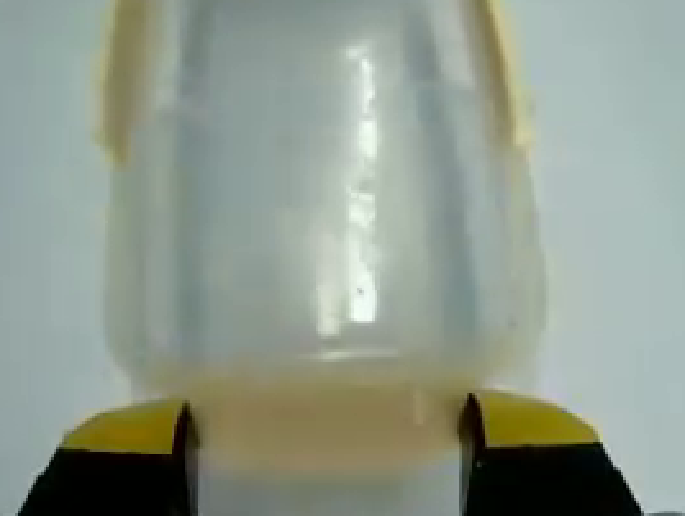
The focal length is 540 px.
**Question:** depth from camera for the spot at (37, 98)
[cm] Reply in plain English.
**Answer:** Maybe 21.9 cm.

**Question:** Find the depth of the spot at (427, 499). [cm] Reply in plain English.
**Answer:** 19.6 cm from the camera.

**Question:** Is the spot at (101, 168) more distant from the camera than 13 cm?
**Answer:** yes

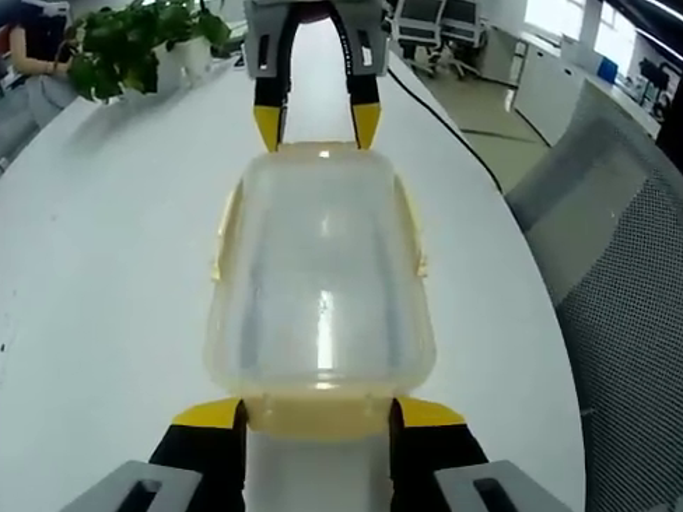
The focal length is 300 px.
**Question:** depth from camera for the spot at (487, 59)
[cm] Reply in plain English.
**Answer:** Maybe 268.2 cm.

**Question:** Find the depth of the potted plant at (143, 41). [cm] Reply in plain English.
**Answer:** 34.3 cm from the camera.

**Question:** Is the spot at (461, 363) more distant from the camera than 31 cm?
**Answer:** no

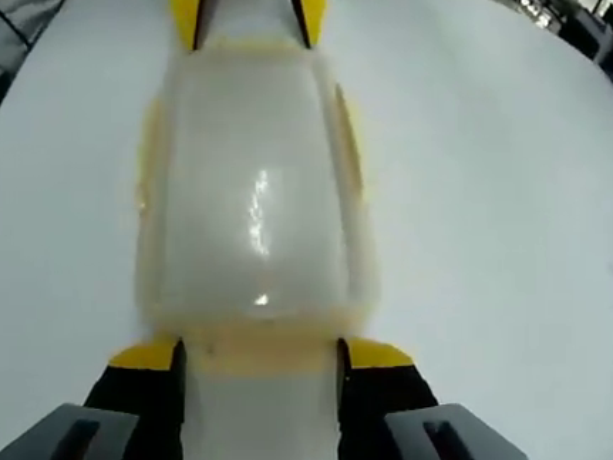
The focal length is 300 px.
**Question:** depth from camera for the end latch at (260, 349)
[cm] Reply in plain English.
**Answer:** Maybe 12.8 cm.

**Question:** Find the depth of the spot at (386, 264). [cm] Reply in plain English.
**Answer:** 15.1 cm from the camera.

**Question:** Is the container at (253, 204) more distant from the camera than 7.6 cm?
**Answer:** yes

